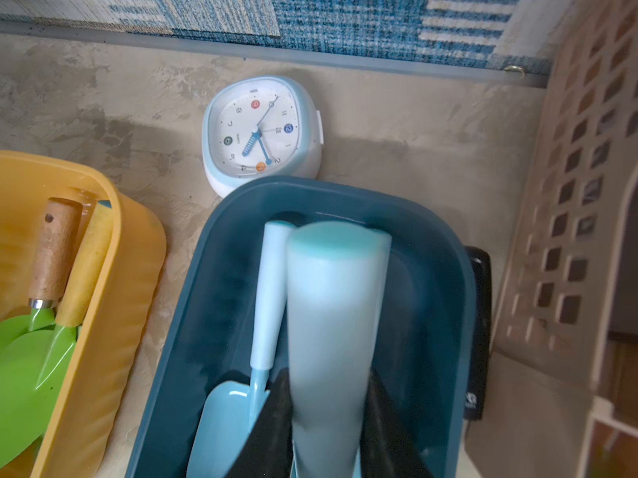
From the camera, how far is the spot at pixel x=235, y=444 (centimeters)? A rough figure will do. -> ~19 centimeters
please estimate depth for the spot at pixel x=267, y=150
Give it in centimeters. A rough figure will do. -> ~22 centimeters
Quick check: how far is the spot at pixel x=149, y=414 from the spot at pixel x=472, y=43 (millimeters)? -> ~364 millimeters
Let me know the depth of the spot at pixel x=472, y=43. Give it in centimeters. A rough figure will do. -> ~24 centimeters
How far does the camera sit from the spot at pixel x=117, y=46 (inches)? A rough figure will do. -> ~12 inches
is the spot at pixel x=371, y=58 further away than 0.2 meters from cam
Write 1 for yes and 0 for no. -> 1
